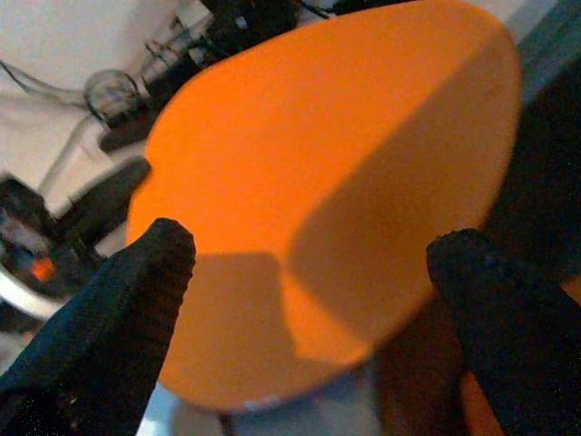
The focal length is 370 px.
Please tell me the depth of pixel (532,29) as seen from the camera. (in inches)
About 10.7 in.
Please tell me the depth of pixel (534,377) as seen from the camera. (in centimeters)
Approximately 6.4 cm.
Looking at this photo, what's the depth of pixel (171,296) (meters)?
0.084 m.
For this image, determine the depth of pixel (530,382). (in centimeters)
Depth: 6.5 cm.
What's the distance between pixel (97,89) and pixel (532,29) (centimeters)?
approx 65.3 cm
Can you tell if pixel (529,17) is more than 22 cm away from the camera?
yep
